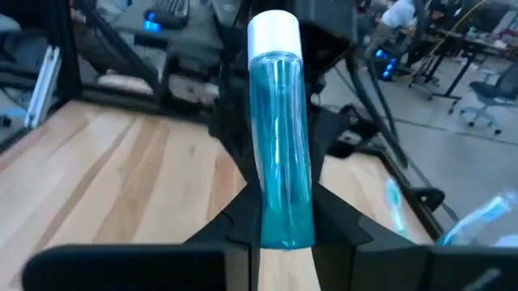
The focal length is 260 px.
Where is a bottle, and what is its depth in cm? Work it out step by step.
Location: (276, 69)
Opposite edges: (251, 131), (307, 128)
Size in the image = sqrt((307 - 251)^2 + (131 - 128)^2) = 56 px
True size: about 2.1 cm
Depth = focal length * true size / size in the image = 260 * 2.1 / 56 = 9.8 cm
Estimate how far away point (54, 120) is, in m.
0.489
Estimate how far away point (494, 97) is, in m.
3.559
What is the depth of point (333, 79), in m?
3.999
